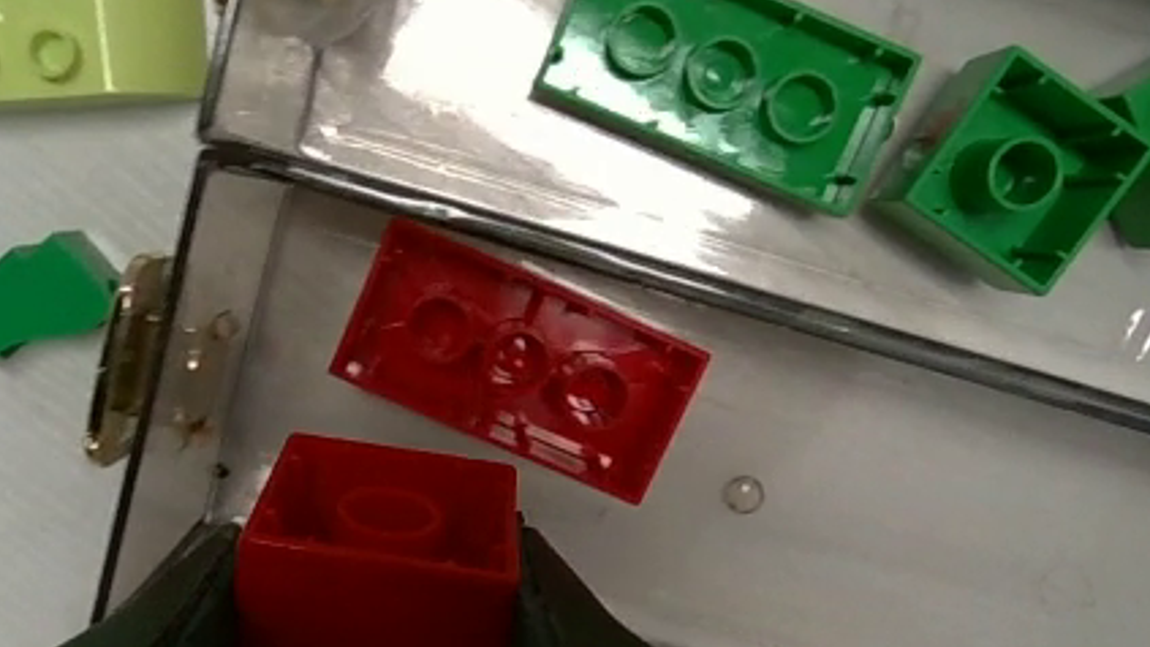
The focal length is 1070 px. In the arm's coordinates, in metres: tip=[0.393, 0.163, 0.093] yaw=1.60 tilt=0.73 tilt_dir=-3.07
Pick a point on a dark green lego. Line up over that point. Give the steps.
Dark green lego: pixel (675, 55)
Going straight down, the gripper lands at: (379, 550)
Offset right in the image ≈ 0.050 m
Offset up in the image ≈ 0.078 m
Image right, in the arm's axes = (cos(yaw), sin(yaw)) = (cos(1.60), sin(1.60)) = (-0.029, 1.000)
Image up, in the arm's axes = (-sin(yaw), cos(yaw)) = (-1.000, -0.029)
Move = offset right × image right + offset up × image up = 0.050 × (-0.029, 1.000) + 0.078 × (-1.000, -0.029) = (-0.079, 0.048) m
Goal = tip + move = (0.393, 0.163) + (-0.079, 0.048) = (0.314, 0.211) m
Length of the move = √((-0.079)² + 0.048²) = 0.092 m
Lined up before moving (within 0.02 m)? 0.092 ≥ 0.02, so no
